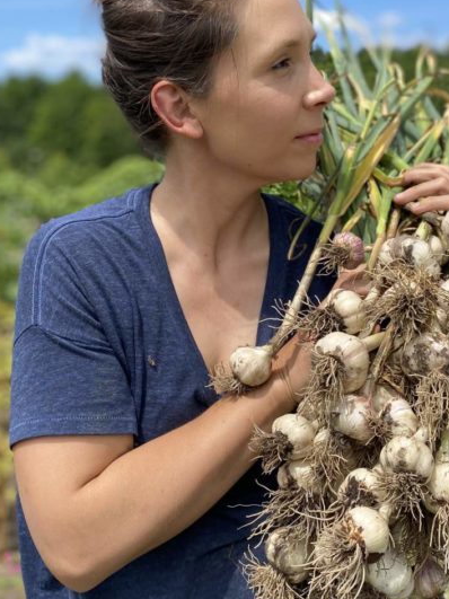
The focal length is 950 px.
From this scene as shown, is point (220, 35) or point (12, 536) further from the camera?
point (12, 536)

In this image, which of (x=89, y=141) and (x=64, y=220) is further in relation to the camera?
(x=89, y=141)

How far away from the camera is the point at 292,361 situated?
4.54 ft

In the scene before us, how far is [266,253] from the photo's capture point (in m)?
1.58

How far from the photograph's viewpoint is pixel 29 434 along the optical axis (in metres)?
1.31

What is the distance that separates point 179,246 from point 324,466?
41 centimetres

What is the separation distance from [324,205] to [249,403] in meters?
0.45

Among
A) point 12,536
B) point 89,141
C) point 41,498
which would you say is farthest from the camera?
point 89,141

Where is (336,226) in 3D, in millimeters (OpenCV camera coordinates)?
(188, -123, 1583)

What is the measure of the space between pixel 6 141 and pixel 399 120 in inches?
1631

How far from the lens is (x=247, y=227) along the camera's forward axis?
5.15ft

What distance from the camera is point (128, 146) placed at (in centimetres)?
3497

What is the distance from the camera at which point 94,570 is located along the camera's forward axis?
4.31 feet

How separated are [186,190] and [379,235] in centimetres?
31

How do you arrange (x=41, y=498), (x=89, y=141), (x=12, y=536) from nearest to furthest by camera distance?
(x=41, y=498), (x=12, y=536), (x=89, y=141)

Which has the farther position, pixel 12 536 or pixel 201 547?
pixel 12 536

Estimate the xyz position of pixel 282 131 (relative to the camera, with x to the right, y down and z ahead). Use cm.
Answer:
(9, -25, 139)

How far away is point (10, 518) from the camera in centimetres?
459

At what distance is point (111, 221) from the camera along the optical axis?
57.3 inches

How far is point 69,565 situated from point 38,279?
0.40m

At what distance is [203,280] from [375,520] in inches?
18.0

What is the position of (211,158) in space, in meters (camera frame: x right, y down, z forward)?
(-0.02, -0.22, 1.46)

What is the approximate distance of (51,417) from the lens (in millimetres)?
1300
